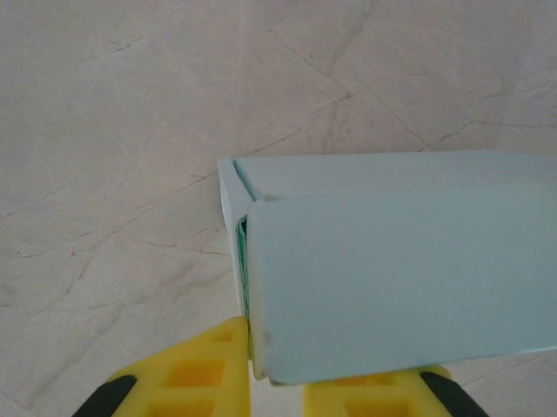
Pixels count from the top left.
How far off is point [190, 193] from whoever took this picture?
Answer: 183 mm
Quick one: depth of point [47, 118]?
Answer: 172 mm
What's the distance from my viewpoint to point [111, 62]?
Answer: 178 mm
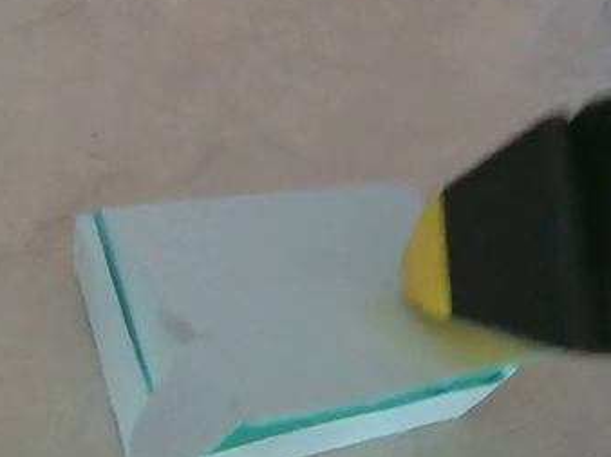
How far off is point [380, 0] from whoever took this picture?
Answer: 542 mm
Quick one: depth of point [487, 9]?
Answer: 590 mm
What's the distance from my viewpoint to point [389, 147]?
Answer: 429 mm
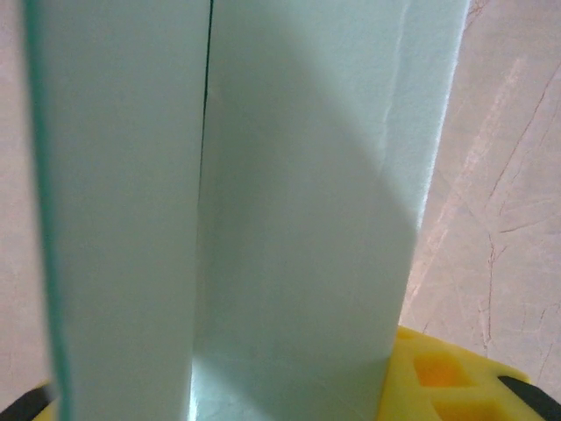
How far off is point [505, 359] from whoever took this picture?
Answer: 170 mm
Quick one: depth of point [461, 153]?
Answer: 156 mm
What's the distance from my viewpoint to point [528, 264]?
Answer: 161 mm
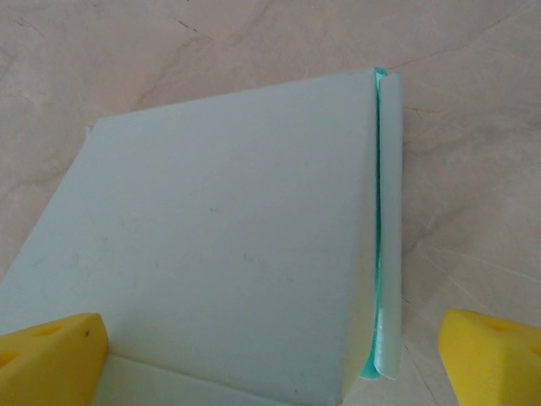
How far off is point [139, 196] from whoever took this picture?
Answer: 129 mm
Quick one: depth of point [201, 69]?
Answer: 197 mm
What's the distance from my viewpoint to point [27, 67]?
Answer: 281 mm
